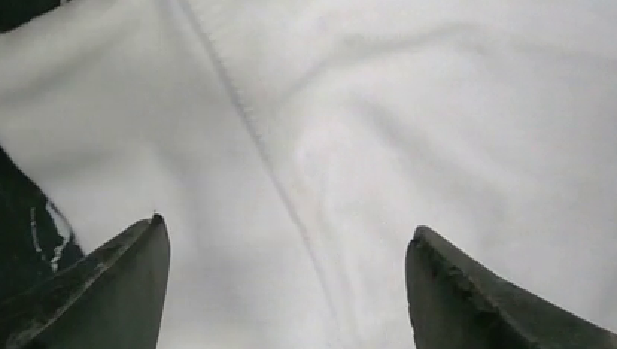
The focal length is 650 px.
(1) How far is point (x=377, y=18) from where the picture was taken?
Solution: 20.5 cm.
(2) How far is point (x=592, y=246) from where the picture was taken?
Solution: 27.4 cm.
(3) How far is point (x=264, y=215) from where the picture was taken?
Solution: 22.1 cm.
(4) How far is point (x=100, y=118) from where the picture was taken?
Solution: 19.0 cm.
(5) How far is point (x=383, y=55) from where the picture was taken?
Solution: 21.1 cm.
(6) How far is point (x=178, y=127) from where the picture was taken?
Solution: 19.8 cm.
